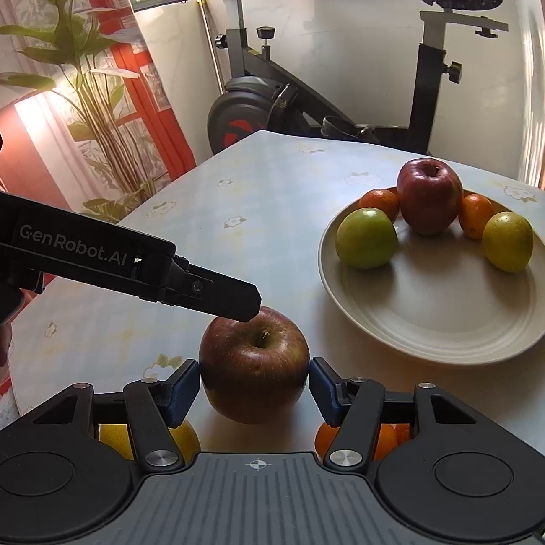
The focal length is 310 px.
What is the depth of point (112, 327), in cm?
28.2
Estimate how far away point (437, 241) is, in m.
0.235
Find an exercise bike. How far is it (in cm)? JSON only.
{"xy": [265, 97], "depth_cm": 81.9}
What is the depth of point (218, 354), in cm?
12.5
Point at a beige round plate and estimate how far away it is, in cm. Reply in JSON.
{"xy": [437, 303], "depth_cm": 19.7}
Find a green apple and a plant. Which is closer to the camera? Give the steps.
Green apple: pixel (367, 243), depth ≈ 21.1 cm
Plant: pixel (97, 105), depth ≈ 58.7 cm
Compare the depths: 21.1 < 58.7
Closer to the camera: green apple
